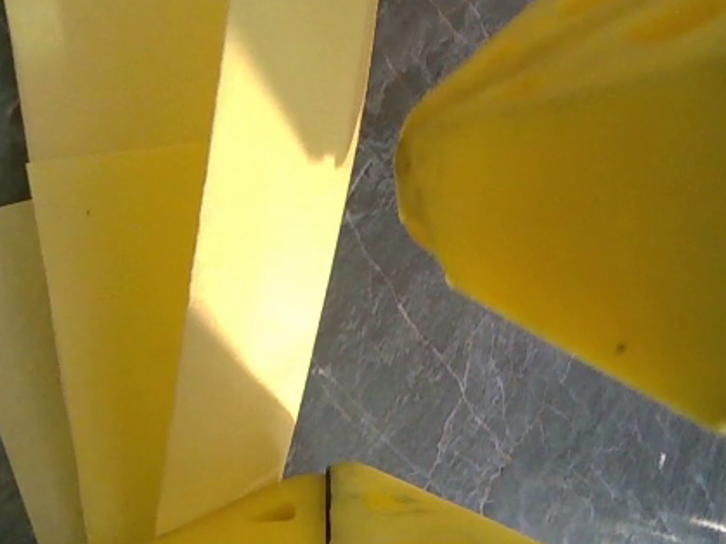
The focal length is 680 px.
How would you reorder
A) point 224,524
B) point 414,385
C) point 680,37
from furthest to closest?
point 414,385
point 224,524
point 680,37

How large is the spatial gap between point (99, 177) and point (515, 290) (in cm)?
4.7

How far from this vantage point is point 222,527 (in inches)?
2.91

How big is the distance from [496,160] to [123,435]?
0.051 meters

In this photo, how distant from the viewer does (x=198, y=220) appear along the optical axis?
83mm

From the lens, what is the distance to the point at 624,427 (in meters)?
0.173

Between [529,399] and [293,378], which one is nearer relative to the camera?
[293,378]

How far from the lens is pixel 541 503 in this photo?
14.5 centimetres

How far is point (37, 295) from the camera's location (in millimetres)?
72

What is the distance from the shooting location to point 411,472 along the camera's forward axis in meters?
0.115

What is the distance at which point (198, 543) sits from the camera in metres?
0.070

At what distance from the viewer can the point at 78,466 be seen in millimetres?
74

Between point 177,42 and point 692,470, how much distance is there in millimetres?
192

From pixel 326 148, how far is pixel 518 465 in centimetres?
7.8

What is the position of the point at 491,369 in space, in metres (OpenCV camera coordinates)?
(0.024, 0.019, 0.132)

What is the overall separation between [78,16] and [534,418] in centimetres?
11.3

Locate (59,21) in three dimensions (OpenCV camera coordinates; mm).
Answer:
(-33, -27, 71)

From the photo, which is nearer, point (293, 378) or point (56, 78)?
point (56, 78)

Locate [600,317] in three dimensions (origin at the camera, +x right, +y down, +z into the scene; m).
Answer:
(0.021, 0.004, 0.061)

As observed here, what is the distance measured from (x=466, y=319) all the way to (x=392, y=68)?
47 millimetres

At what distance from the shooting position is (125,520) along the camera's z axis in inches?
3.04

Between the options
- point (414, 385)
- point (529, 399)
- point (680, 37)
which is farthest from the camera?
point (529, 399)

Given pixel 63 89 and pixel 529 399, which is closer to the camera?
pixel 63 89
